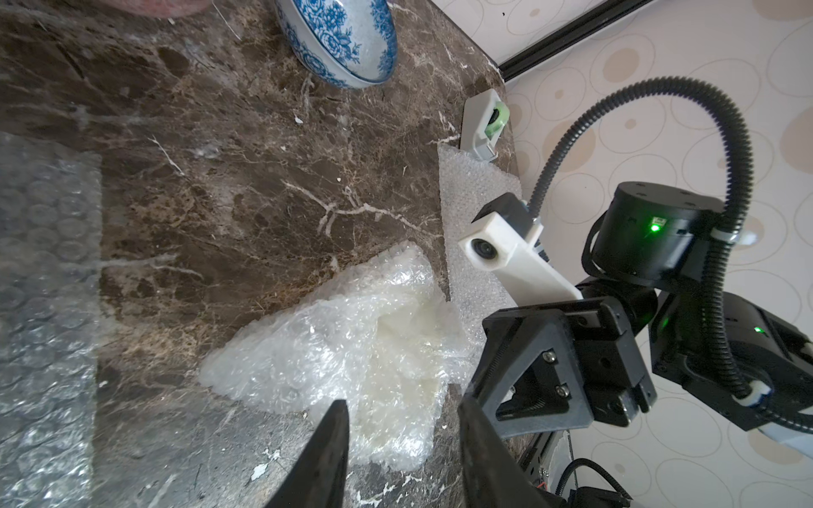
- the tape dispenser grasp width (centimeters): 6.7
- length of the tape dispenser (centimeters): 11.1
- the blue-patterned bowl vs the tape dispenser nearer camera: blue-patterned bowl
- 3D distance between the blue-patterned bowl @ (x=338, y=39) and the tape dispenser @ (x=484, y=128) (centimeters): 26.2
